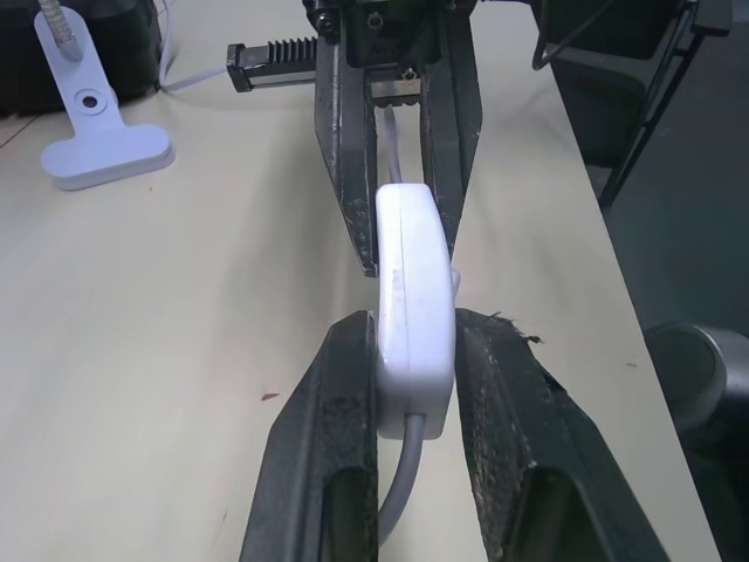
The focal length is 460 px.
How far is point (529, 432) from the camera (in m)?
0.06
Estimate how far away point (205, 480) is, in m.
0.17
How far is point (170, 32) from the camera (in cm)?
41.3
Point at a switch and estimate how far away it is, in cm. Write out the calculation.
Location: (414, 292)
Edge pixels: (376, 326), (454, 325)
Size in pixels = sqrt((454 - 376)**2 + (326 - 325)**2) = 78 px
Physical size ~ 1.4 cm
Distance = focal length * physical size / size in pixels = 460 * 1.4 / 78 = 8.3 cm
